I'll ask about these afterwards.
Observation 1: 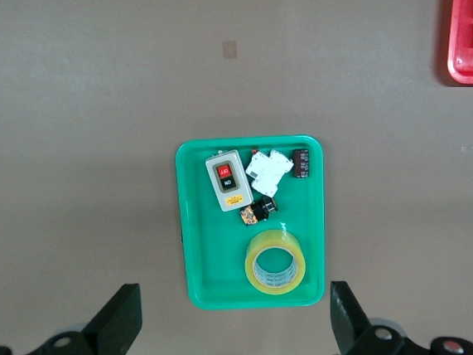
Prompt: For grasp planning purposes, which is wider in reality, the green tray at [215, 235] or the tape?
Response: green tray

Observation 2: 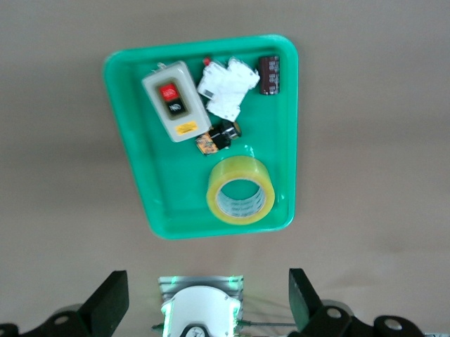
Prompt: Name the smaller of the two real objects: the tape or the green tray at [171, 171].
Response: tape

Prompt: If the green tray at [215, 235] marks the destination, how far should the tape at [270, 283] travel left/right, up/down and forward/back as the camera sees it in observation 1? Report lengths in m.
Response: 0.106 left, 0.085 up, 0.022 forward

